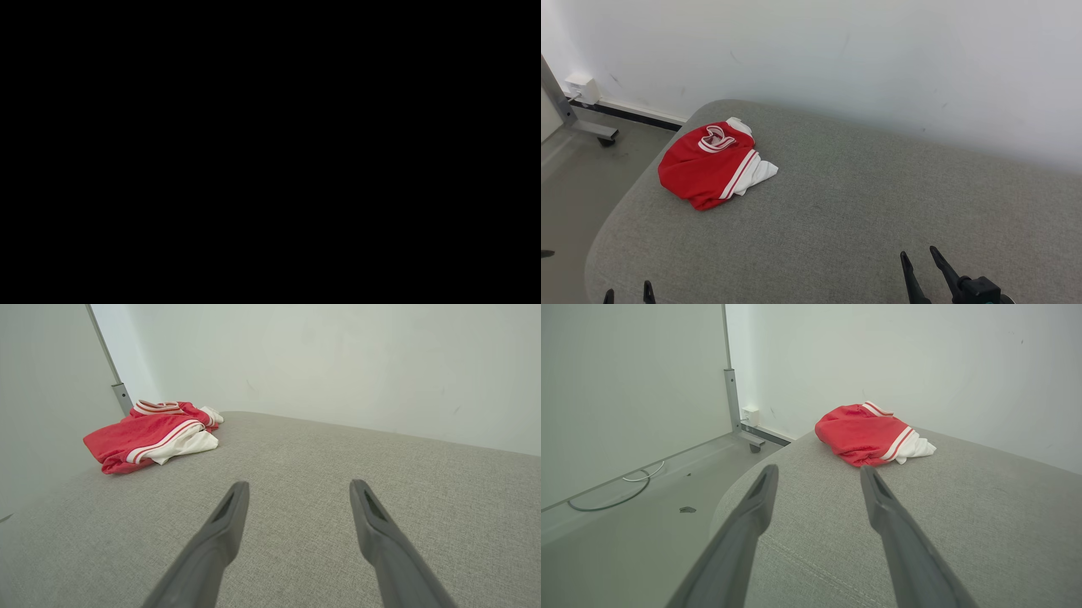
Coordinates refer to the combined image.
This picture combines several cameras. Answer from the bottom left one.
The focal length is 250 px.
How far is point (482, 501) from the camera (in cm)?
25.0
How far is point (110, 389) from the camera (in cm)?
95.5
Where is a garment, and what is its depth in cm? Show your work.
Pixel: (151, 433)
Edges: (90, 451), (216, 412)
Span in pixels = sqrt((216 - 90)^2 + (451 - 412)^2) = 132 px
Real span: about 22.9 cm
Distance = focal length * real span / span in pixels = 250 * 22.9 / 132 = 43.4 cm
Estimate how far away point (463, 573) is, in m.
0.189
